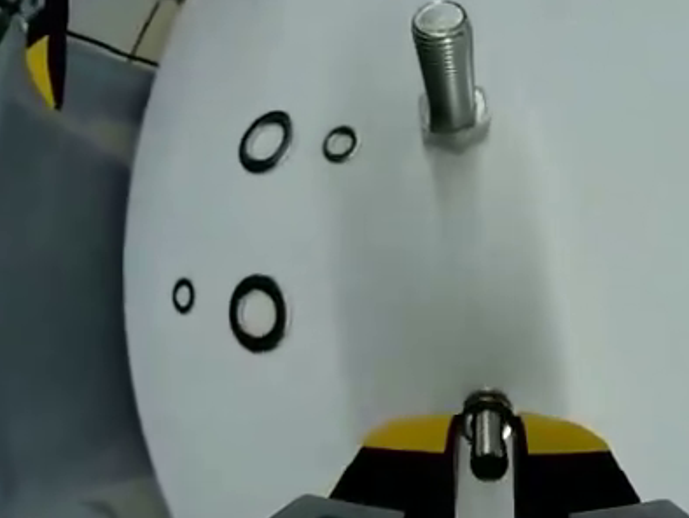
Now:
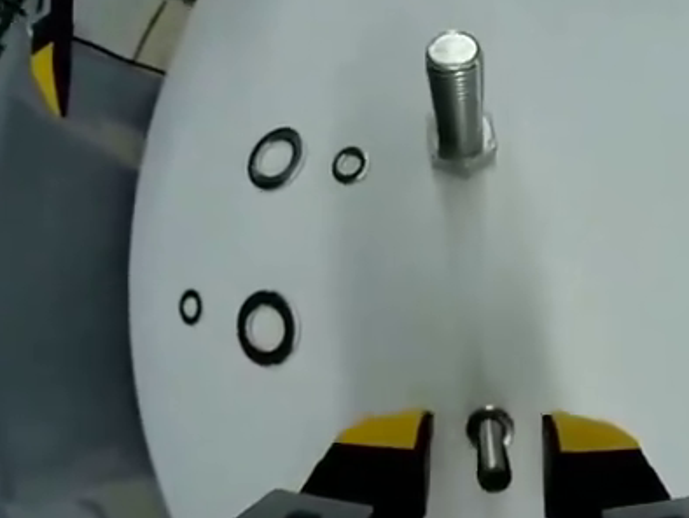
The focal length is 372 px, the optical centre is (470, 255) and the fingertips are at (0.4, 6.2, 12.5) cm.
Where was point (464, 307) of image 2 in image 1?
[457, 287]
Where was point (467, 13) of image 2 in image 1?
out of view
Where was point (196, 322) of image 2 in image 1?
[189, 310]
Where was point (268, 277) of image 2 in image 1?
[259, 260]
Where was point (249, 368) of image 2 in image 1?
[241, 355]
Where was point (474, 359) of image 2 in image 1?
[469, 344]
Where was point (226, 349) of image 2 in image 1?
[218, 336]
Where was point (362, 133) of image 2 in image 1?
[354, 114]
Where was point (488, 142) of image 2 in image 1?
[481, 116]
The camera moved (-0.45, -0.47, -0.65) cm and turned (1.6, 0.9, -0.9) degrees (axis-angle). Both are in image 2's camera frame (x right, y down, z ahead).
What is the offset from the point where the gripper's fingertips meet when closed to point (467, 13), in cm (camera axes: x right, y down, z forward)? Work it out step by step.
In image 1: out of view, so can't triangulate
Estimated depth ≈ 18.8 cm
Right of the camera ≈ -0.2 cm
Down from the camera ≈ -14.4 cm
Offset = (right, down, depth) - fingertips = (-0.2, -14.4, 18.8) - (0.4, 6.2, 12.5) = (-0.6, -20.6, 6.3) cm
Between the fingers? no
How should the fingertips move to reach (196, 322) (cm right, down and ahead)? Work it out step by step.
In image 1: (189, 310)
Lens distortion: too large to triangulate
Estimated depth ≈ 15.4 cm
Right of the camera ≈ -14.4 cm
Down from the camera ≈ 3.5 cm
Offset = (right, down, depth) - fingertips = (-14.4, 3.5, 15.4) - (0.4, 6.2, 12.5) = (-14.8, -2.7, 2.9) cm
Between the fingers? no
